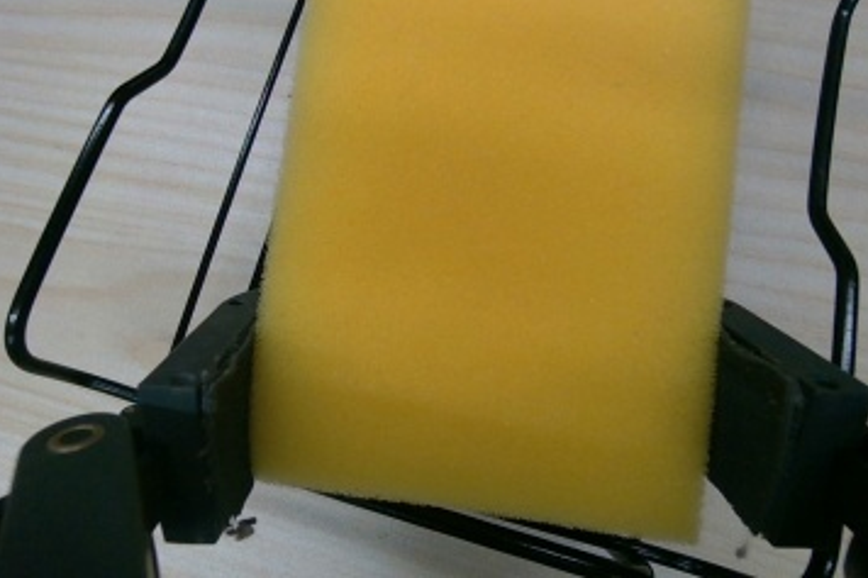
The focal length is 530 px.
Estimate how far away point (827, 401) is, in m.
0.06
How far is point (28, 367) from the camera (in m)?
0.10
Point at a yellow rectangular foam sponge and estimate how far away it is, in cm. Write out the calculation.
Position in the image: (486, 328)
Opposite edges: (273, 225), (722, 267)
Size in the image = √((722 − 273)² + (267 − 225)²) = 451 px
Physical size ≈ 6.6 cm
Distance = focal length × physical size / size in the image = 530 × 6.6 / 451 = 7.8 cm
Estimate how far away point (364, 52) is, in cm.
7.8
